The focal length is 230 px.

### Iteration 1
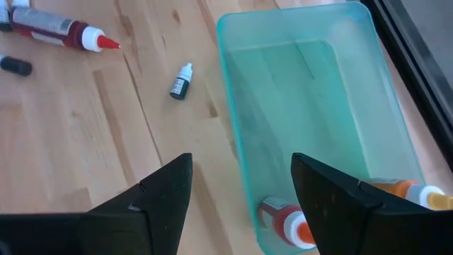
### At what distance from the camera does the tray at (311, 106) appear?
approx. 31.5 cm

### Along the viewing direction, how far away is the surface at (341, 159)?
approx. 30.5 cm

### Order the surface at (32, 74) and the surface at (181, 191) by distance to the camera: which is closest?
the surface at (181, 191)


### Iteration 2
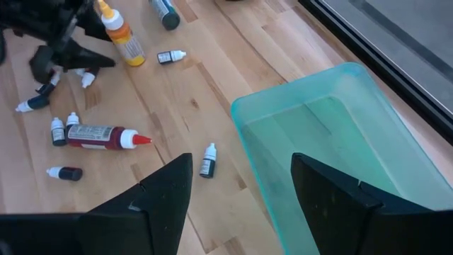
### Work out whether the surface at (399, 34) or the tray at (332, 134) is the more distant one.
the surface at (399, 34)

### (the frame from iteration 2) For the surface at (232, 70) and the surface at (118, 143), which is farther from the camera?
the surface at (232, 70)


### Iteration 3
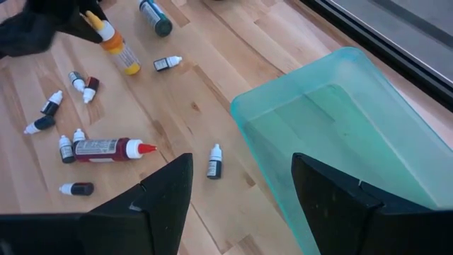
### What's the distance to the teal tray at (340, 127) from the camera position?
approx. 32.9 cm

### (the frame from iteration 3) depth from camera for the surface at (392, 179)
approx. 29.3 cm

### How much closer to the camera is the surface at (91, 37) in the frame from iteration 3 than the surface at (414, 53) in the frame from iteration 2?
115.6 cm

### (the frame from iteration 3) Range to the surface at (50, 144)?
approx. 38.5 cm

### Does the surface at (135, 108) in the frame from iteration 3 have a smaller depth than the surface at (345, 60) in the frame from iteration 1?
no

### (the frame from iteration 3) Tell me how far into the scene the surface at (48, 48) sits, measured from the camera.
approx. 23.5 cm

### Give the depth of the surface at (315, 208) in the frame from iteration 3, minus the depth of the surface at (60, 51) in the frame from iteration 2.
-23.4 cm

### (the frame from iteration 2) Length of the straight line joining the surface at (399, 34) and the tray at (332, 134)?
approx. 169.1 cm

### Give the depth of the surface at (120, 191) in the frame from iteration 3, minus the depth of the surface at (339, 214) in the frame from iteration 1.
26.2 cm

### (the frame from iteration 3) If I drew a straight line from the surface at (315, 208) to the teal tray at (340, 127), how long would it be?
approx. 27.4 cm

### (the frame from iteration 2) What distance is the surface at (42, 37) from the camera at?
approx. 33.3 cm

